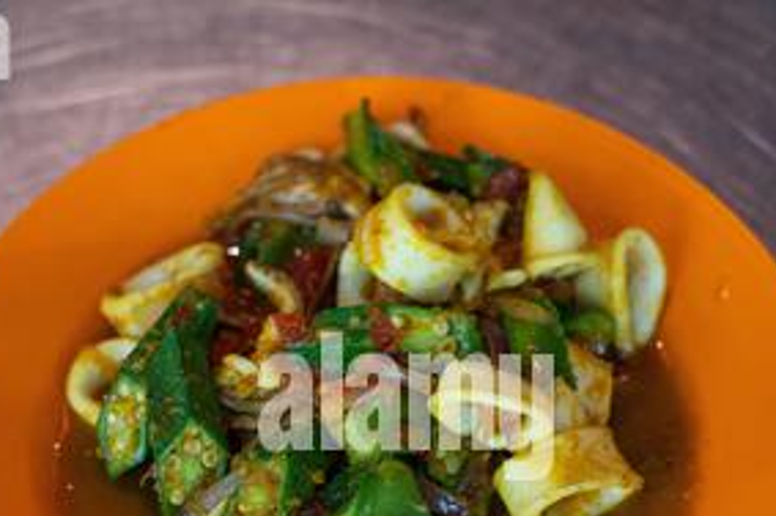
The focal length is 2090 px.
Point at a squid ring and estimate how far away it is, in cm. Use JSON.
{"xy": [566, 484], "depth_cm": 54.7}
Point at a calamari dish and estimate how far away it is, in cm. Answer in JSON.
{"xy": [357, 426], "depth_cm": 55.4}
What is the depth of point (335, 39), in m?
0.735
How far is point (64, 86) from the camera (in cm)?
72.2
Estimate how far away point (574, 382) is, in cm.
57.1
